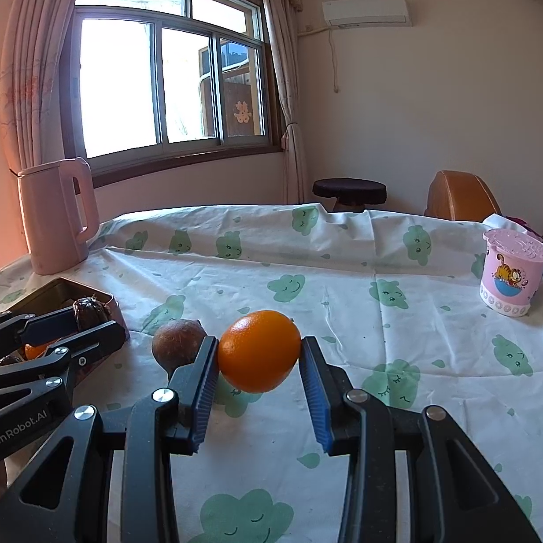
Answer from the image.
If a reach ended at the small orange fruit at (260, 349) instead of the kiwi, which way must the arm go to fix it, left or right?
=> left
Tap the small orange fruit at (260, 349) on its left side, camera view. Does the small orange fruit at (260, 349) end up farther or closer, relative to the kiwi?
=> farther
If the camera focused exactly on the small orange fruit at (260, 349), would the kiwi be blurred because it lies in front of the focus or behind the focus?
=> behind the focus
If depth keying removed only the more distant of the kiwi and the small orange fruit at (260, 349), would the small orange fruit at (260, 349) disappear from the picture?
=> no
